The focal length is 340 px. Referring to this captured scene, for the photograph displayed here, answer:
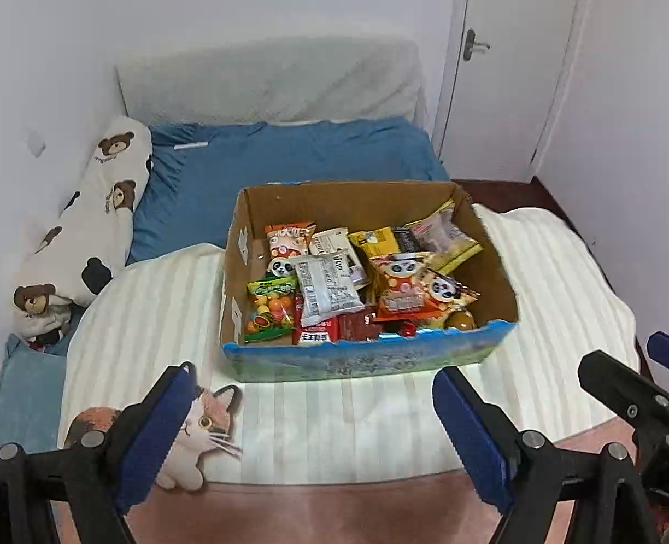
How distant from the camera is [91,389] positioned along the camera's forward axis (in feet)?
1.13

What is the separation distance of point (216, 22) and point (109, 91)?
0.59 meters

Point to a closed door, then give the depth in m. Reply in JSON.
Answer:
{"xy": [516, 41], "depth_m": 1.308}

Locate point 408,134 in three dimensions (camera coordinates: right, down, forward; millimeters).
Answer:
(348, -634, 1444)

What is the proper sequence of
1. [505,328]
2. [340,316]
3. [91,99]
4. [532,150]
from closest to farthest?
1. [505,328]
2. [340,316]
3. [91,99]
4. [532,150]

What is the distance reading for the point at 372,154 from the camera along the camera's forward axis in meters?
1.32

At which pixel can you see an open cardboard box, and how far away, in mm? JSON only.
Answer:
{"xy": [366, 362], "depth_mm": 355}

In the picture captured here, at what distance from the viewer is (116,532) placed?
41 mm

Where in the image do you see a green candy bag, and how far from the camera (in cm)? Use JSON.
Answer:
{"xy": [270, 312], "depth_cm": 41.5}

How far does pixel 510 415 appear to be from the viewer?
0.35 m

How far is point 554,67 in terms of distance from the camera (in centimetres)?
140.9

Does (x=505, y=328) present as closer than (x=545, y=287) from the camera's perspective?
Yes

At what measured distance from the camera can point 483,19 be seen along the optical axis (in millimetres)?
1220

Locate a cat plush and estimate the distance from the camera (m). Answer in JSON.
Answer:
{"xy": [199, 430], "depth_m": 0.330}

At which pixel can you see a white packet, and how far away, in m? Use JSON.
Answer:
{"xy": [325, 287], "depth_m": 0.413}

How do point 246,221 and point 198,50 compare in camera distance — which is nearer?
point 246,221

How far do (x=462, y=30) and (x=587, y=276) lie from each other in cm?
147.1

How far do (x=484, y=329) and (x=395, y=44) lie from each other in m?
1.50

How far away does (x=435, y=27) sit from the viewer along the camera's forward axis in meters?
1.27

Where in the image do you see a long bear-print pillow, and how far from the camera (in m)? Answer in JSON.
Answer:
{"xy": [90, 227], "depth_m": 0.872}

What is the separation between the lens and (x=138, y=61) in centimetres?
113.9

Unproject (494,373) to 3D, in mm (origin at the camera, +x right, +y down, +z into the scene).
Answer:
(214, 132, 395)

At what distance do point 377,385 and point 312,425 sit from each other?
9.2 centimetres
